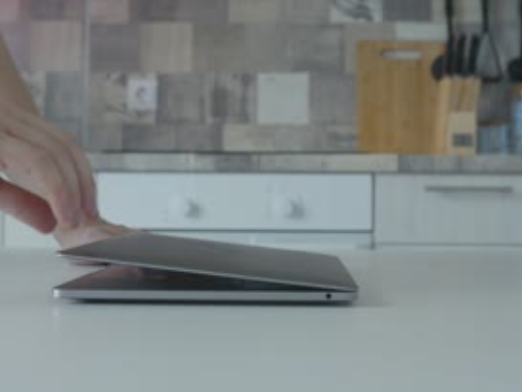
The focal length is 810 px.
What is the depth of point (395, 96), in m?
2.275
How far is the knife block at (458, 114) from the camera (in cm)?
208.0
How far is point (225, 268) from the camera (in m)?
0.516
